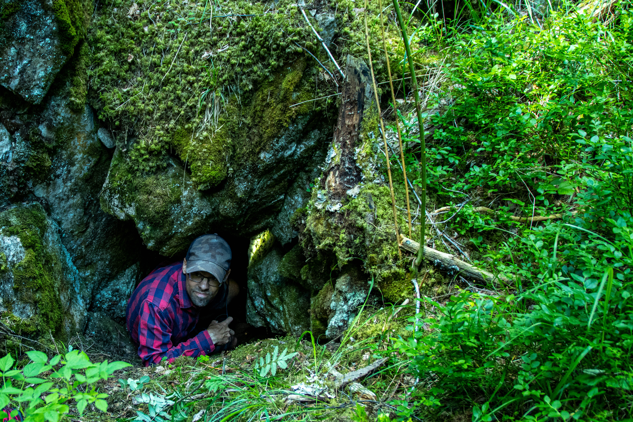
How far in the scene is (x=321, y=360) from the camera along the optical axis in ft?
7.65

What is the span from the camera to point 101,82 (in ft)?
12.1

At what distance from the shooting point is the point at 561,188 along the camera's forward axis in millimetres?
2205

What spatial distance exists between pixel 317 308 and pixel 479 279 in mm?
1356

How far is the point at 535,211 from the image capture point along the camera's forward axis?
245 cm

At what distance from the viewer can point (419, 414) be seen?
1.71 meters

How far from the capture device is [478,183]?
2611mm

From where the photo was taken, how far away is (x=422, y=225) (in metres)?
2.24

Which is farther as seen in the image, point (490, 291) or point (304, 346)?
point (304, 346)

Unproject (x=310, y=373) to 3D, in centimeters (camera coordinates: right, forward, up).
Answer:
(-4, 221, -101)

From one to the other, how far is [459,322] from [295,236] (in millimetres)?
2583

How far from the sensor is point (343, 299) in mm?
2803

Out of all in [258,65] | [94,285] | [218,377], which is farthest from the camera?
[94,285]

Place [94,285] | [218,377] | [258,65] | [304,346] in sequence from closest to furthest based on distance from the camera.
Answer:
[218,377], [304,346], [258,65], [94,285]

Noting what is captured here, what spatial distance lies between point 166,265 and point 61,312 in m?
1.22

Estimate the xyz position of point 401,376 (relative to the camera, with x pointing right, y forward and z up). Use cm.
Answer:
(48, 200, -93)

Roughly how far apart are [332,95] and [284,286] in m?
2.13

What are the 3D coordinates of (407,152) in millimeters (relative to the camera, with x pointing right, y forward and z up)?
(753, 2939, 488)

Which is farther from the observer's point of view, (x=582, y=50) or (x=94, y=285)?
(x=94, y=285)

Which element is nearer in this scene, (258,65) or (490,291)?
(490,291)

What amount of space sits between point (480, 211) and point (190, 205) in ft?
9.19

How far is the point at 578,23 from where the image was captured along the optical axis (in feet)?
8.36

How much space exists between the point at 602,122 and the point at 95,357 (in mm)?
4586
